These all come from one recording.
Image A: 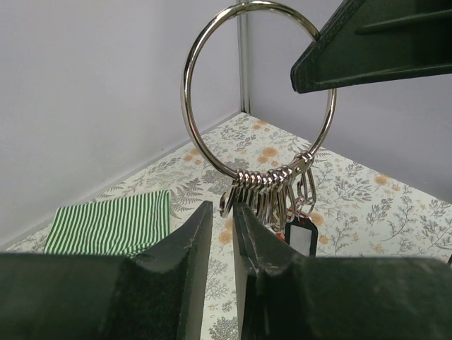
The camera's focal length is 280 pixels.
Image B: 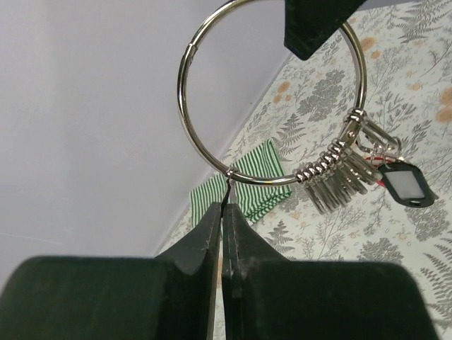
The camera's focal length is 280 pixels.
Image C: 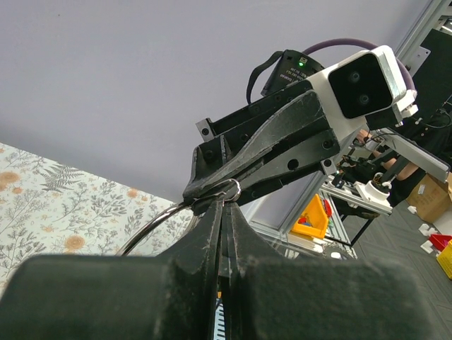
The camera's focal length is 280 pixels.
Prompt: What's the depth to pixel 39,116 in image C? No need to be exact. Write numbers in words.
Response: Thirty-one inches

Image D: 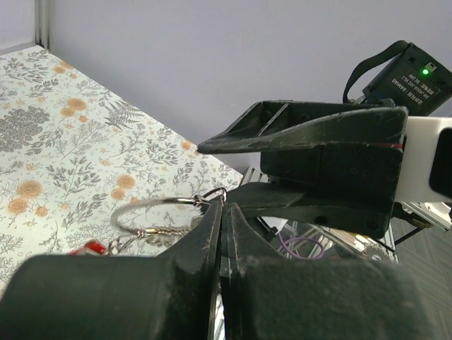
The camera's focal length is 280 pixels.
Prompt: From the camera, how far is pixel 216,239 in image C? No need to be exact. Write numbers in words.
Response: Four inches

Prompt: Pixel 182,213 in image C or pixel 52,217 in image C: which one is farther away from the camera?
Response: Pixel 182,213 in image C

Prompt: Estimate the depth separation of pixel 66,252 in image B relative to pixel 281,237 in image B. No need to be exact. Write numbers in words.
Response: Five inches

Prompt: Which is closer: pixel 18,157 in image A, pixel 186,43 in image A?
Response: Pixel 18,157 in image A

